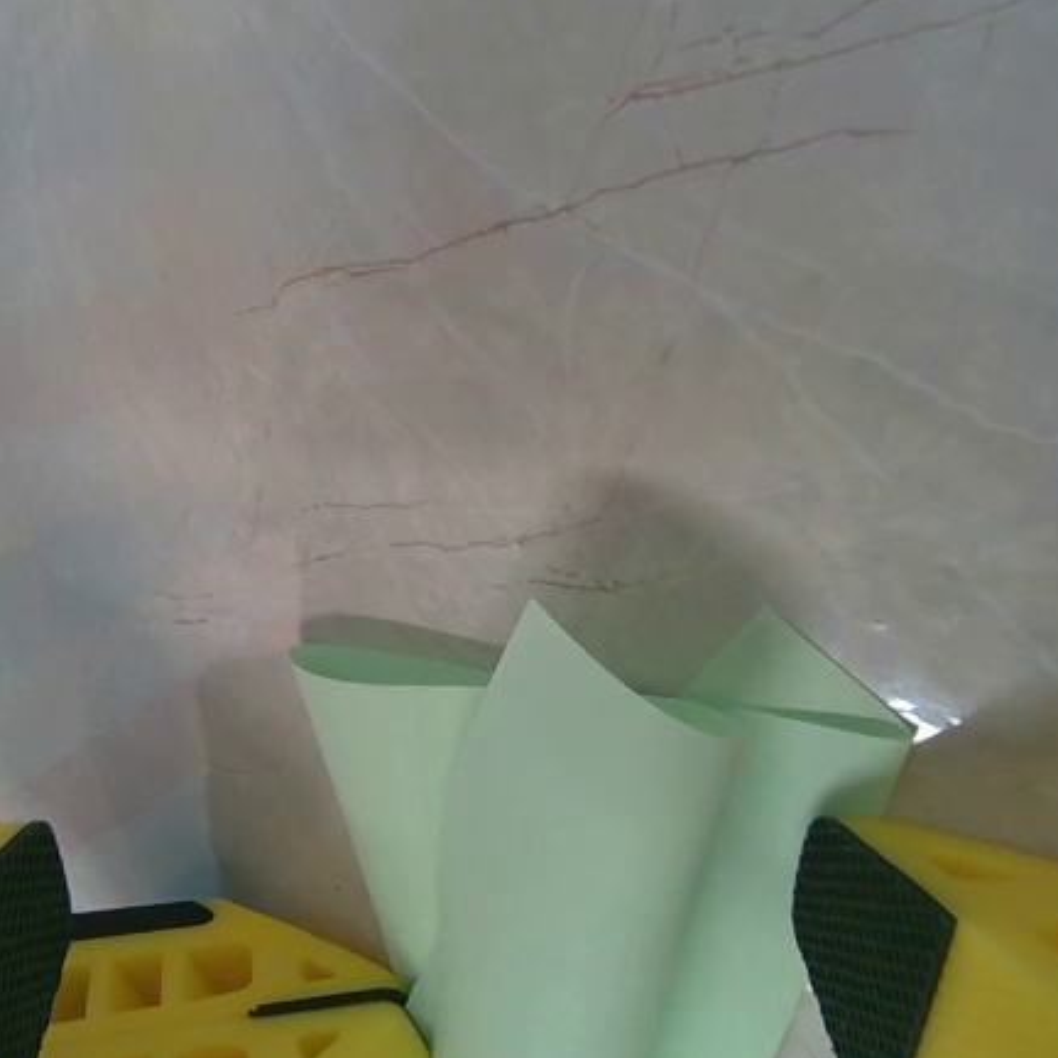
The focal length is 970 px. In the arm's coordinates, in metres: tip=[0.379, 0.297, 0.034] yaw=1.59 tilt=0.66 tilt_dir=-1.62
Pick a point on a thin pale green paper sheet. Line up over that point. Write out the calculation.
Thin pale green paper sheet: pixel (615, 831)
Going straight down, the gripper lands at: (534, 767)
Gap right in the picture ≈ 0.011 m
Gap up in the picture ≈ -0.003 m
Picture right, in the arm's axes = (cos(yaw), sin(yaw)) = (cos(1.59), sin(1.59)) = (-0.019, 1.000)
Picture up, in the arm's axes = (-sin(yaw), cos(yaw)) = (-1.000, -0.019)
Move = gap right · picture right + gap up · picture up = 0.011 · (-0.019, 1.000) + (-0.003) · (-1.000, -0.019) = (0.003, 0.011) m
New position = tip + move = (0.379, 0.297) + (0.003, 0.011) = (0.382, 0.308) m
Distance to move = √(0.003² + 0.011²) = 0.011 m
Lined up already (within 0.02 m)? 0.011 < 0.02, so yes
